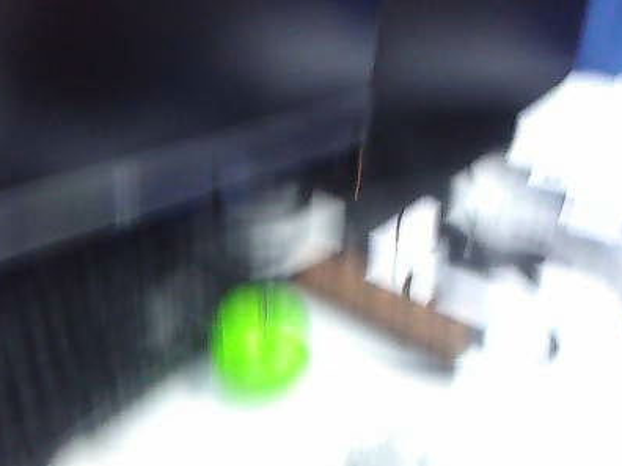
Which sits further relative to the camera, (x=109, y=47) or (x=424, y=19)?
(x=424, y=19)

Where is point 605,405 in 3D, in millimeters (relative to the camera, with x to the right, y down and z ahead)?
(246, 144, 585)

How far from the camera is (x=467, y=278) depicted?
2.435 feet

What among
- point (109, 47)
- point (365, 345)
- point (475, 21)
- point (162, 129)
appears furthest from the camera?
point (475, 21)

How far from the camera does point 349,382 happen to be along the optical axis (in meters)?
0.591

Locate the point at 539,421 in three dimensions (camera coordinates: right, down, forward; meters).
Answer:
(0.184, 0.152, 0.564)

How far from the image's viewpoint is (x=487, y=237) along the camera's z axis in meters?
0.812

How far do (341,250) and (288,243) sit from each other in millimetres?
59

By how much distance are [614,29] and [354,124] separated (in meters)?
0.495

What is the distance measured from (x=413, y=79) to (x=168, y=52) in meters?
0.323

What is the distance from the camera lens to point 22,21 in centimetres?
46.5

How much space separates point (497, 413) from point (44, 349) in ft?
1.169

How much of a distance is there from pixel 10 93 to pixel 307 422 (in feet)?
1.025

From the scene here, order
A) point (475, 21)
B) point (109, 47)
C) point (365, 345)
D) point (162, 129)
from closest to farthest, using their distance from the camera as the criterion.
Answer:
point (109, 47) < point (162, 129) < point (365, 345) < point (475, 21)

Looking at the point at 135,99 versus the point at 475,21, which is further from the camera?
the point at 475,21

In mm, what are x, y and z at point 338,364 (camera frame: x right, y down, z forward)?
(24, 114, 609)

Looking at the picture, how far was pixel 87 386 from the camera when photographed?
507 millimetres

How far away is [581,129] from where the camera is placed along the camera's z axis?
0.827 metres

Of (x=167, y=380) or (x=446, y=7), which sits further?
(x=446, y=7)

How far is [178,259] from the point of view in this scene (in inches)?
25.75

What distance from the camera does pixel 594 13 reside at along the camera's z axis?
102.6 centimetres

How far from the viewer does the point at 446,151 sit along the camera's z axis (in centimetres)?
90.0

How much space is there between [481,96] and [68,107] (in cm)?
55.1
